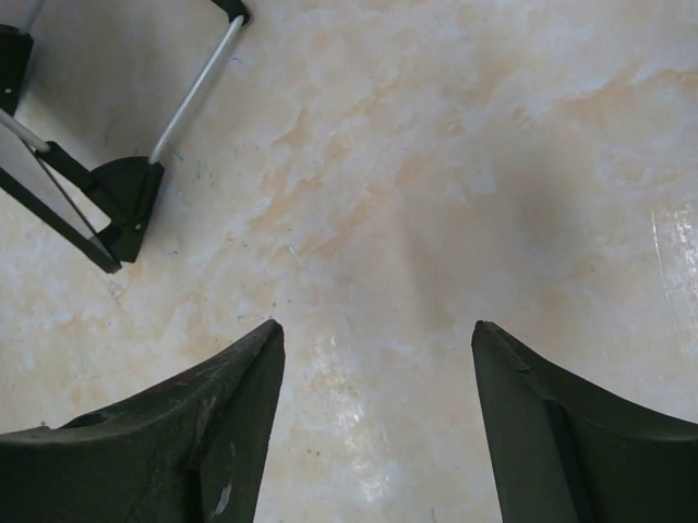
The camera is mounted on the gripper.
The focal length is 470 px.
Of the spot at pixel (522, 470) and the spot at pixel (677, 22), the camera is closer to the spot at pixel (522, 470).
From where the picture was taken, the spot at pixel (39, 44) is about 34.2 centimetres away.
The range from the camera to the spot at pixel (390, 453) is 23.1 centimetres.
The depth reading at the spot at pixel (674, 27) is 16.9 centimetres.
